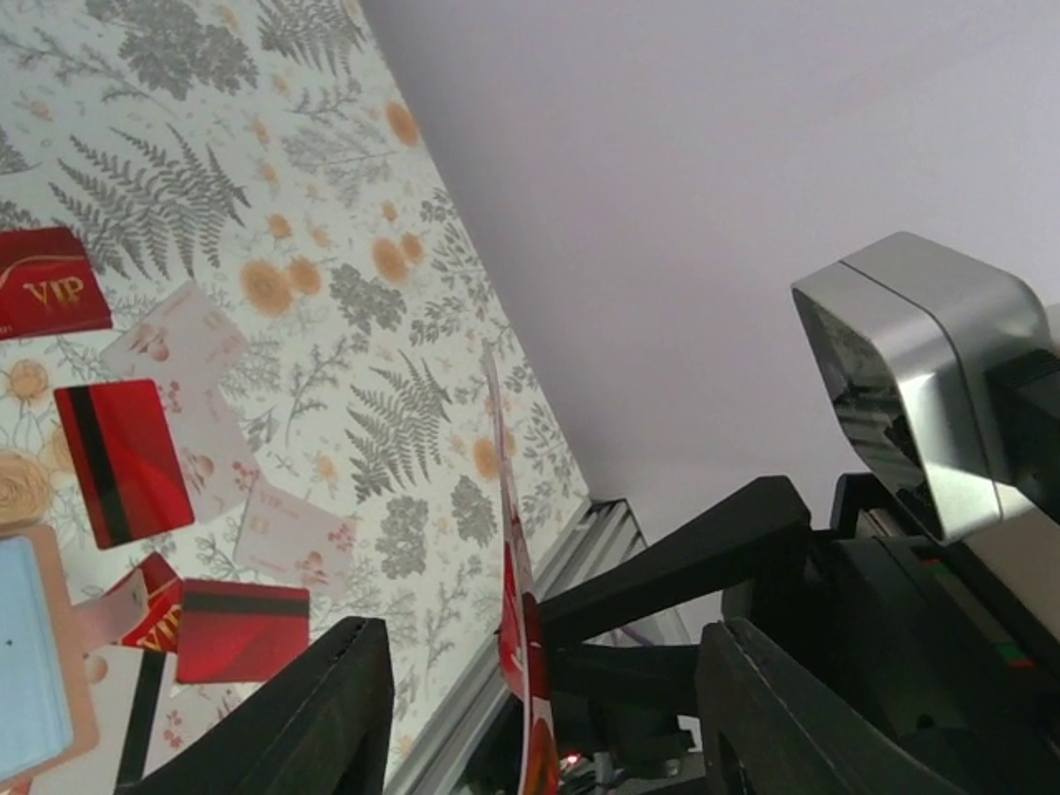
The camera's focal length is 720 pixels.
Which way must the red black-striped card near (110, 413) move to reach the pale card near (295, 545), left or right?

right

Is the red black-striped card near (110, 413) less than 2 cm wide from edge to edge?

no

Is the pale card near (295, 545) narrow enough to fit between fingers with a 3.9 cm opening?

no

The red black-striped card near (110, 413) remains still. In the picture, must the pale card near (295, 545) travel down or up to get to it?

up

